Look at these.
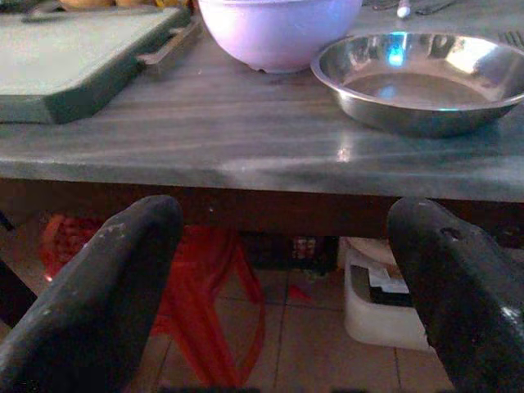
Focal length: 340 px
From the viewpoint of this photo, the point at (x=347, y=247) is 28.4 in away.
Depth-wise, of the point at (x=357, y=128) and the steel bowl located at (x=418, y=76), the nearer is the point at (x=357, y=128).
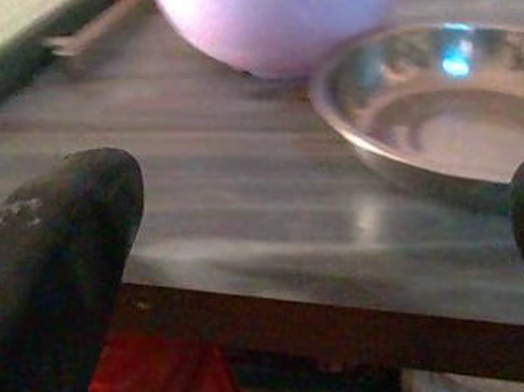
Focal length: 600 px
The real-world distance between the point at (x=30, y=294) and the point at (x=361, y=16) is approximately 9.2 in.
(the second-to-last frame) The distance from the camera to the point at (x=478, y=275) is 2.5 in.
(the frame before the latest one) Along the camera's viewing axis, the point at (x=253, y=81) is 11.3 in out.
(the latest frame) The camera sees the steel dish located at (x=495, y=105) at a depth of 10.5 in.
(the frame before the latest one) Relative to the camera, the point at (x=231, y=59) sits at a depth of 13.0 in.
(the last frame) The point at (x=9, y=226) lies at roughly 2.8 in from the camera.
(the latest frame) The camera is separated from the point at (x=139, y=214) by 4.1 in.
